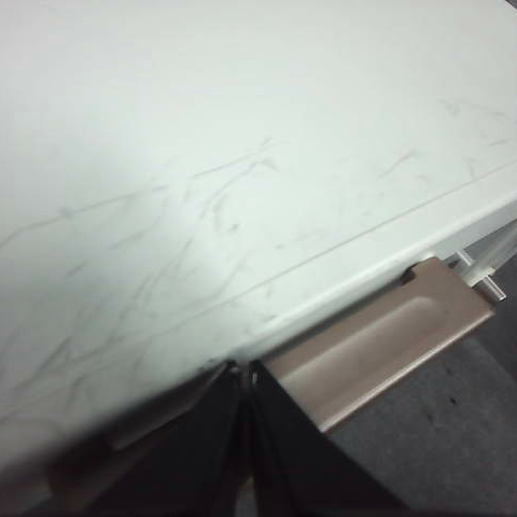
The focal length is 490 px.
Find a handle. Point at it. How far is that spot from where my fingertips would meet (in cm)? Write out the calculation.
Where the fingertips would meet: at (245, 358), depth ≈ 13.3 cm
Handle: at (377, 345), depth ≈ 14.8 cm
Ahead = object depth - fingertip depth = 14.8 - 13.3 = 1.5 cm
Right of the fingertips ≈ 4.0 cm
Down from the fingertips ≈ -0.1 cm
Straight-line distance = sqrt(ahead^2 + right^2 + down^2) = sqrt(1.5^2 + 4.0^2 + (-0.1)^2) = 4.3 cm
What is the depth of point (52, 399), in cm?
10.9
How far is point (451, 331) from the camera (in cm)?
15.5
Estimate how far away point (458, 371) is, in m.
0.371
